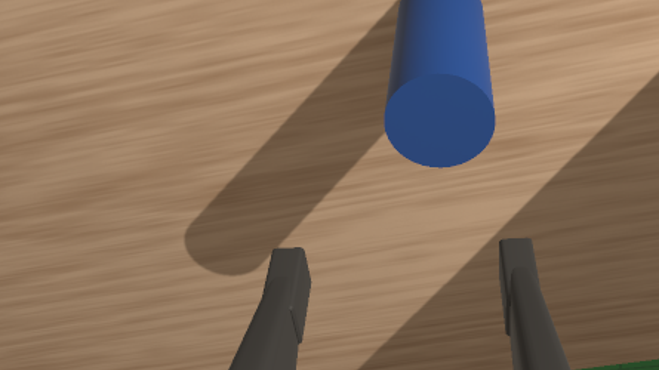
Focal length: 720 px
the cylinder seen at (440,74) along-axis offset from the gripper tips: 4 centimeters
